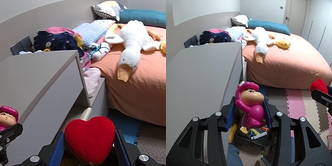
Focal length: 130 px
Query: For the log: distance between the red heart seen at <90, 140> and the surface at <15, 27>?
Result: Looks like 86.8cm.
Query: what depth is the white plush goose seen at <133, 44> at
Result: It's 88.2cm away.
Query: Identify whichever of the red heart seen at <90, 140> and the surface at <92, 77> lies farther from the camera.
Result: I'd go with the surface at <92, 77>.
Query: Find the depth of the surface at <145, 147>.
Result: About 79.3cm.
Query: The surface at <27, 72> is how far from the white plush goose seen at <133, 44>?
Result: Roughly 76.5cm.
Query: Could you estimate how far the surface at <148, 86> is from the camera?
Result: It's 73.9cm away.
